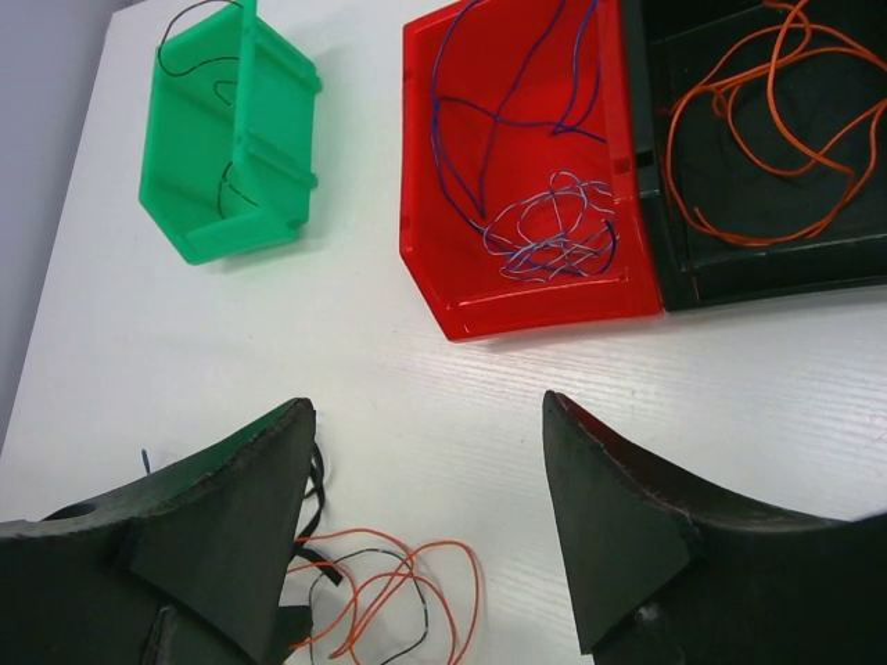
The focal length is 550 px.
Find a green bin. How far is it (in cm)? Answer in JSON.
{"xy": [229, 236], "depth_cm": 41.8}
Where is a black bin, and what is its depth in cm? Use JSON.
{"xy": [776, 277], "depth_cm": 22.8}
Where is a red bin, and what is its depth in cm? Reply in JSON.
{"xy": [527, 312], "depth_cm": 28.6}
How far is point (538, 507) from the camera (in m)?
0.302
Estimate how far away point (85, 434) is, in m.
0.553
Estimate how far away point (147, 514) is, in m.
0.071
